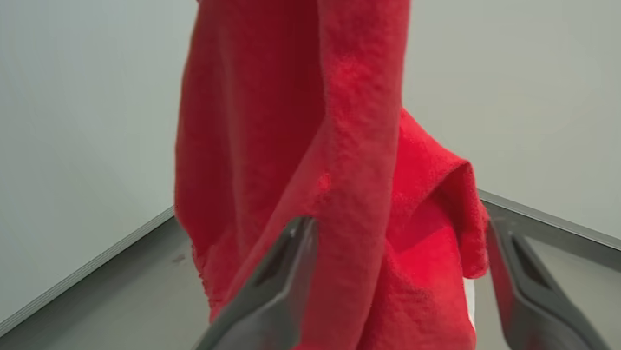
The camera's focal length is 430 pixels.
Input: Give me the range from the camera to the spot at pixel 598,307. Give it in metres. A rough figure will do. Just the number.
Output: 0.56
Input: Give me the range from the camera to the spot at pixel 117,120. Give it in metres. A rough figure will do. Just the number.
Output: 0.59
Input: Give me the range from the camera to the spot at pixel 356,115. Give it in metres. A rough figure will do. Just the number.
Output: 0.09
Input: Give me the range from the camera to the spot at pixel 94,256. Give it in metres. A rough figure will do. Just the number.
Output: 0.63
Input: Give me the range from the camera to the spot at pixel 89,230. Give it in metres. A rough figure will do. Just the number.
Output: 0.61
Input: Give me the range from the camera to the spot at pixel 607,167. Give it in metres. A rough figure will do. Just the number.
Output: 0.53
